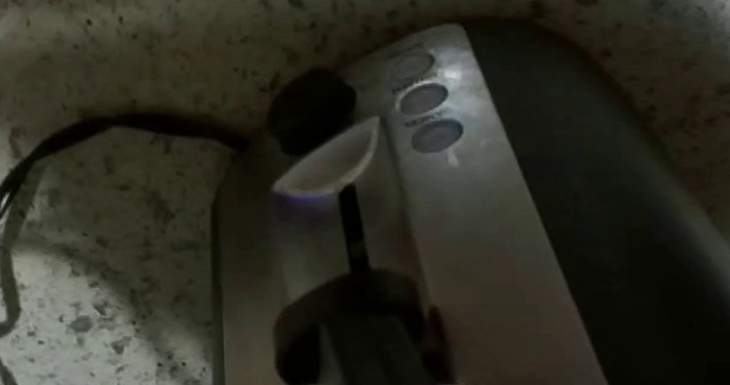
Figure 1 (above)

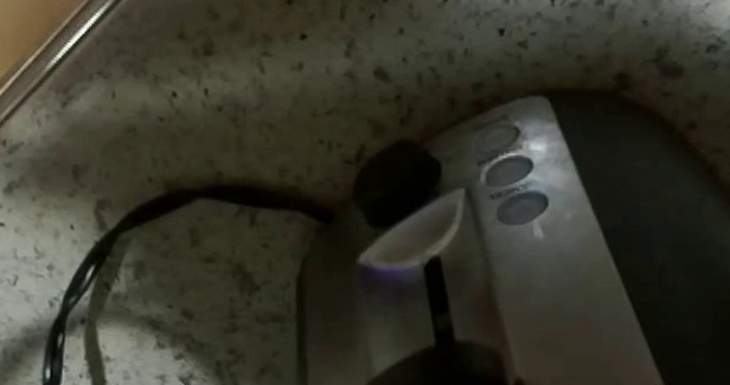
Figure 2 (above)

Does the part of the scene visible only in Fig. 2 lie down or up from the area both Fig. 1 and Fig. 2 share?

up

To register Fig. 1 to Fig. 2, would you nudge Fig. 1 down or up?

down

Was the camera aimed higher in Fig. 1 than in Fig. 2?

no

